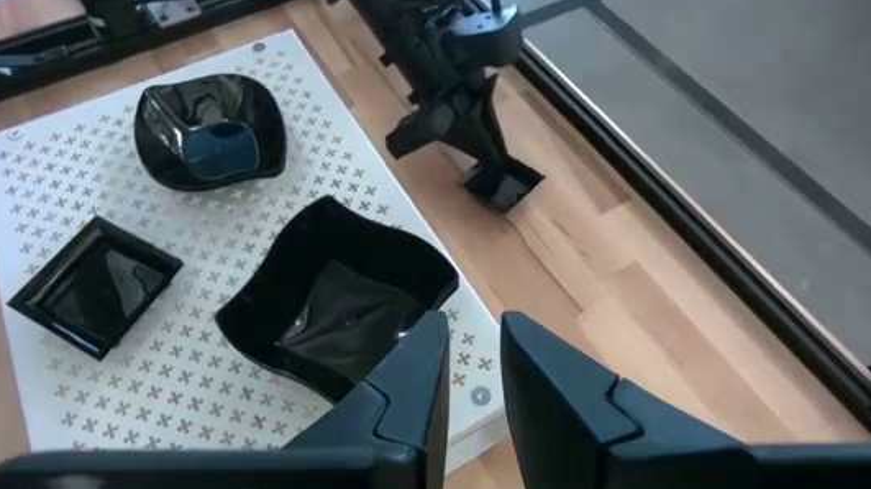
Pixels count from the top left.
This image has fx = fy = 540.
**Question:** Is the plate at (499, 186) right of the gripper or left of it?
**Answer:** Right, no doubt.

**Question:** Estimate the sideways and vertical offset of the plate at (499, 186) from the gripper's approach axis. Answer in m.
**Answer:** It's 0.049 m right and 0.068 m down in the gripper's frame.

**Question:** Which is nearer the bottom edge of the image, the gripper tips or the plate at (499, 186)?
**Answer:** The gripper tips are closer to the bottom edge than the plate at (499, 186).

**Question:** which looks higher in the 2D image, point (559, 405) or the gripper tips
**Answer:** The gripper tips are higher in the 2D image.

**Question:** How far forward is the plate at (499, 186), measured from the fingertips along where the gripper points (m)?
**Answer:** Around 0.402 m forward.

